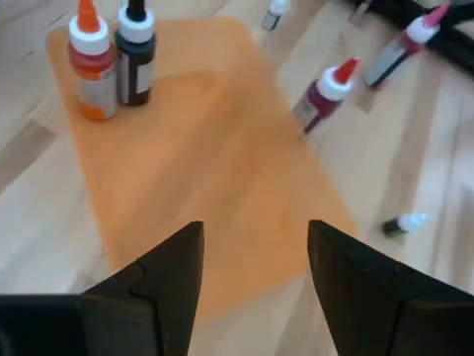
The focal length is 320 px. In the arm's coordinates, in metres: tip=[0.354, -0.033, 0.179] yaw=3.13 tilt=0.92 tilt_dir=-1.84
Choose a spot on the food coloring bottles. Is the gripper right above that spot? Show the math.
Food coloring bottles: at (114, 60)
Spot straight below the gripper: (170, 312)
Offset right in the picture ~ -0.076 m
Offset up in the picture ~ 0.177 m
Picture right, in the arm's axes = (cos(yaw), sin(yaw)) = (cos(3.13), sin(3.13)) = (-1.000, 0.012)
Picture up, in the arm's axes = (-sin(yaw), cos(yaw)) = (-0.012, -1.000)
Move = offset right * picture right + offset up * picture up = -0.076 * (-1.000, 0.012) + 0.177 * (-0.012, -1.000) = (0.074, -0.178) m
Target = tip + move = (0.354, -0.033) + (0.074, -0.178) = (0.428, -0.211) m
Length of the move = sqrt(0.074**2 + (-0.178)**2) = 0.193 m
Lined up (within 0.02 m)? 0.193 >= 0.02, so no
